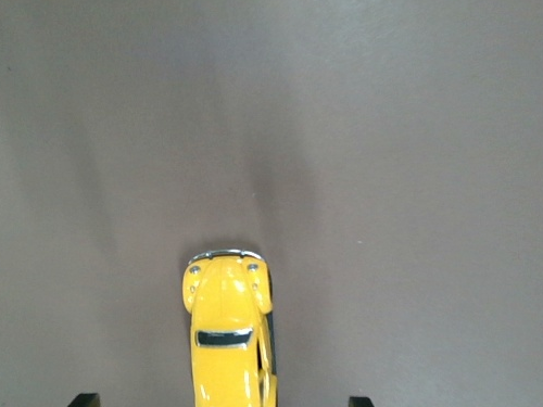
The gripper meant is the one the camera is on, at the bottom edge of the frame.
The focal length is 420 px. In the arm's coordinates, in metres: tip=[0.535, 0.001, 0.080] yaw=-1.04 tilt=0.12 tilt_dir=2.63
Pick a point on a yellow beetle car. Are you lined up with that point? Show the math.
Yellow beetle car: at (227, 288)
Going straight down, the gripper lands at: (242, 358)
Gap right in the picture ≈ -0.007 m
Gap up in the picture ≈ 0.033 m
Picture right, in the arm's axes = (cos(yaw), sin(yaw)) = (cos(-1.04), sin(-1.04)) = (0.506, -0.862)
Picture up, in the arm's axes = (-sin(yaw), cos(yaw)) = (0.862, 0.506)
Move = gap right × picture right + gap up × picture up = -0.007 × (0.506, -0.862) + 0.033 × (0.862, 0.506) = (0.025, 0.023) m
New position = tip + move = (0.535, 0.001) + (0.025, 0.023) = (0.560, 0.024) m
Distance to move = √(0.025² + 0.023²) = 0.034 m
Lined up (within 0.02 m)? 0.034 ≥ 0.02, so no
